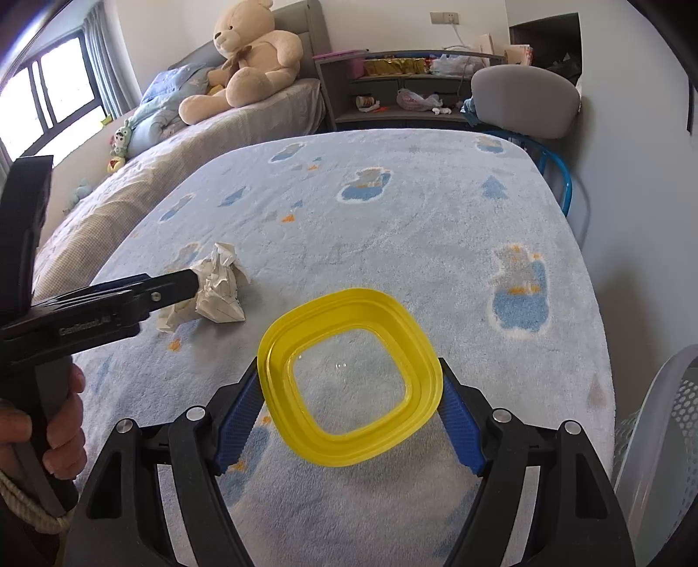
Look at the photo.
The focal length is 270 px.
Tell me the distance from the viewpoint to the point at (184,202).
[A] 81.2 centimeters
[B] 39.8 centimeters
B
Where along the depth axis is the point at (413,397), counting from the camera?
[A] 5.4 centimeters
[B] 9.7 centimeters
B
Say the depth of the point at (224,488).
[A] 11.5 centimeters
[B] 5.3 centimeters
A
Say which is nearer to the lens: the point at (409,404) or the point at (171,142).
[A] the point at (171,142)
[B] the point at (409,404)
B
The point at (145,295) is how far from the camera?
[A] 2.9 centimeters
[B] 10.4 centimeters
[C] 5.5 centimeters
[D] 19.8 centimeters
B
